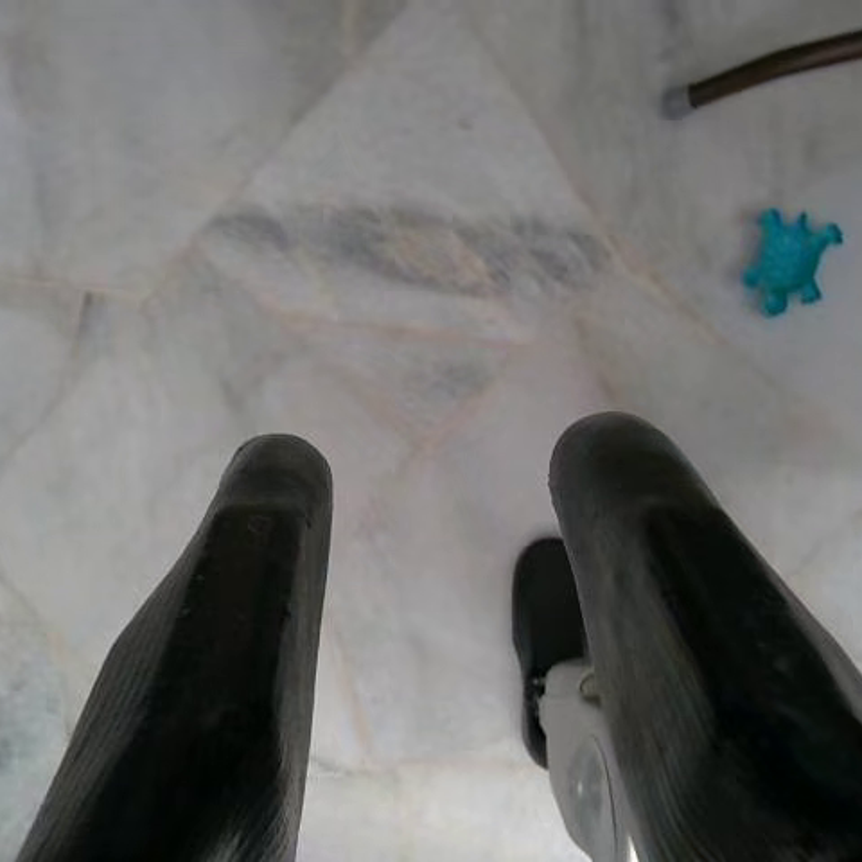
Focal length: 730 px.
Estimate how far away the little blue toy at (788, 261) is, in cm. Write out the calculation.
Real size: about 9.3 cm
Endpoints: (767, 317), (806, 214)
Size in the image = sqrt((806 - 767)^2 + (317 - 214)^2) = 110 px
Depth = focal length * real size / size in the image = 730 * 9.3 / 110 = 61.7 cm
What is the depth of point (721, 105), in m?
0.65
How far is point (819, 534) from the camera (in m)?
0.62
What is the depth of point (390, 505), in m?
0.66
